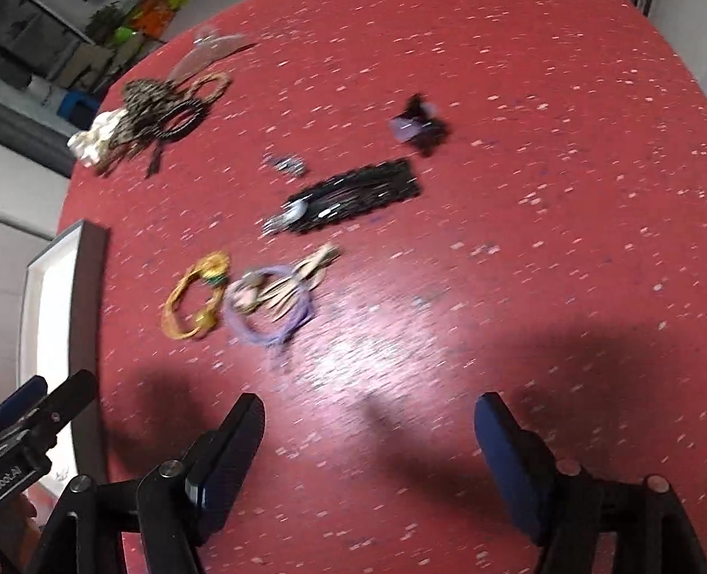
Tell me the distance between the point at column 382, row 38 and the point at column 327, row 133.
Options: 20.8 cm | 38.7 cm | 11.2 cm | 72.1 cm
11.2 cm
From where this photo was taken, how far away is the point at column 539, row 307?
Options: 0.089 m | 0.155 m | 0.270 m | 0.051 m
0.155 m
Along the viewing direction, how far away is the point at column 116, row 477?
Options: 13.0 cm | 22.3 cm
22.3 cm
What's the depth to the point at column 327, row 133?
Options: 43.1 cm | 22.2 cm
22.2 cm
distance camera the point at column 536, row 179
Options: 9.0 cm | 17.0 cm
17.0 cm
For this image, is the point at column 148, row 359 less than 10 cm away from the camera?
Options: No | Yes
No
